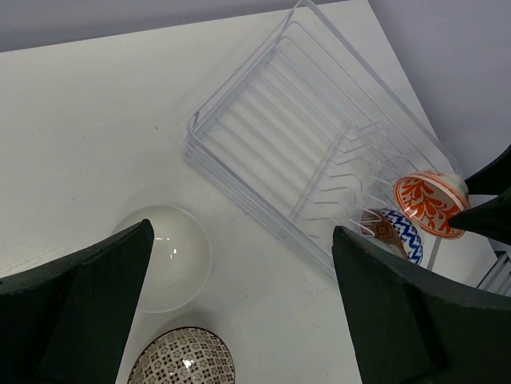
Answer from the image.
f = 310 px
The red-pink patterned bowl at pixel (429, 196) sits 385 mm from the gripper's fingertips.
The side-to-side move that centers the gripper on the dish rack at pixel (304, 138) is 90 mm right.
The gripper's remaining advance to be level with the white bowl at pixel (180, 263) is 100 mm.
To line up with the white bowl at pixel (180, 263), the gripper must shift left.
